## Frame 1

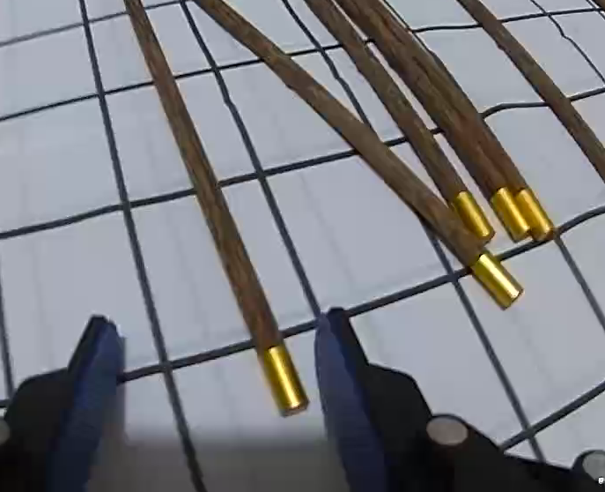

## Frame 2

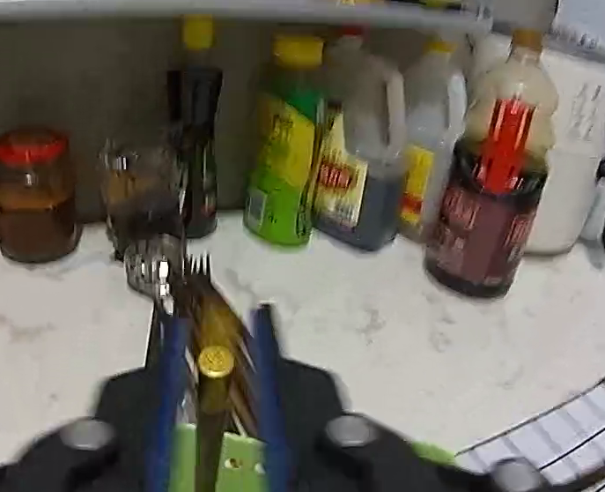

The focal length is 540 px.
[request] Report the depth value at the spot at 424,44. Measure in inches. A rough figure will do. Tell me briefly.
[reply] 25 inches.
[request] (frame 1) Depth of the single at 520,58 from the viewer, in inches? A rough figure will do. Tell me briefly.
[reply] 8 inches or so.
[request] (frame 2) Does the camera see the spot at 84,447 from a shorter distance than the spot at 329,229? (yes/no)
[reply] Yes.
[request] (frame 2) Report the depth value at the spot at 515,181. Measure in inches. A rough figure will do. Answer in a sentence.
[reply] The spot at 515,181 sits about 21 inches away.
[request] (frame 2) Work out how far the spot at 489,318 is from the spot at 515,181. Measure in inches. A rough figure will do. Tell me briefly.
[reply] About 6 inches.
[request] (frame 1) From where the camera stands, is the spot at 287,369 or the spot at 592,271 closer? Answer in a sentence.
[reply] The nearer one is the spot at 287,369.
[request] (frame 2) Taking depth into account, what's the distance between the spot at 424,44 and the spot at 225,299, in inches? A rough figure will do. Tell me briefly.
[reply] Approximately 16 inches.
